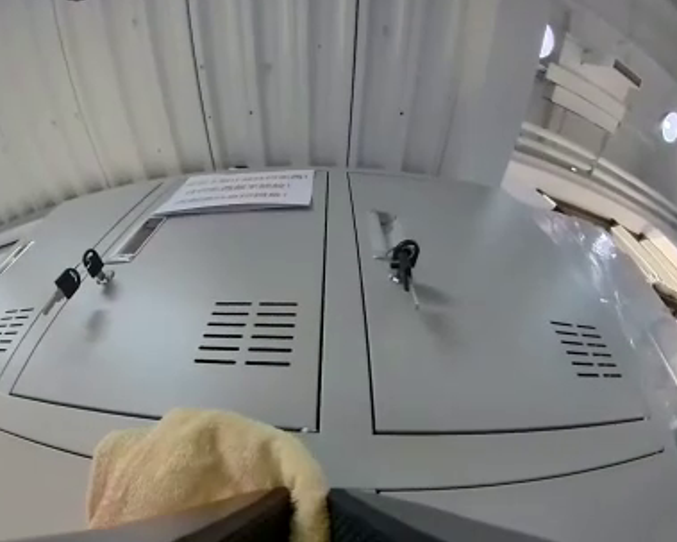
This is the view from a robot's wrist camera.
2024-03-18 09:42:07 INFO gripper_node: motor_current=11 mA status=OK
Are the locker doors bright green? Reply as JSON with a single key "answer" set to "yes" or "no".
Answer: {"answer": "no"}
Is the point at x=361, y=487 nearer to the camera than the point at x=404, y=181, or the other way round?
Answer: The point at x=361, y=487 is nearer.
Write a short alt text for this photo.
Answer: A gripper holds a pale yellow cloth in front of grey metal lockers with keys hanging from their locks.
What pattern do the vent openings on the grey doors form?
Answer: They form two side-by-side columns of short horizontal slots.
From the viewpoint of this shot, is the cloth seen at x=197, y=462 under 20 centimetres away?
Answer: Yes
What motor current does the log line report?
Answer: The log line reports a motor current of 11 mA.
